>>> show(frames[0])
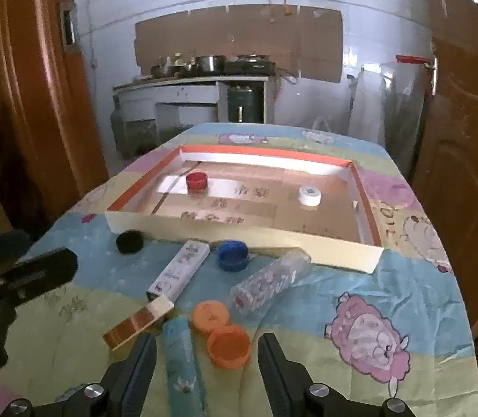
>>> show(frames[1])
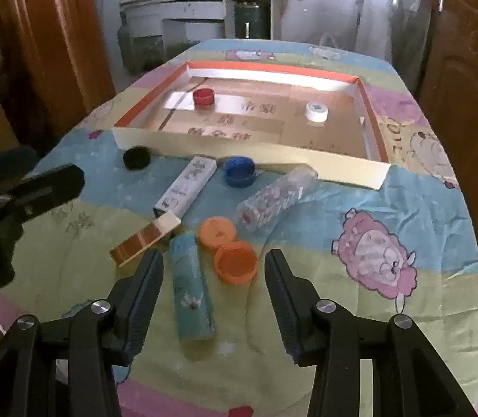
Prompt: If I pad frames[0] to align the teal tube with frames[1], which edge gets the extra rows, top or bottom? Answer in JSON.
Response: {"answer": "bottom"}

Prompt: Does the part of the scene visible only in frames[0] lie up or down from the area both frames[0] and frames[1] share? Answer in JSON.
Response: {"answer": "up"}

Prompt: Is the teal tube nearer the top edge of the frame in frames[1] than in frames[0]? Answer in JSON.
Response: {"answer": "yes"}

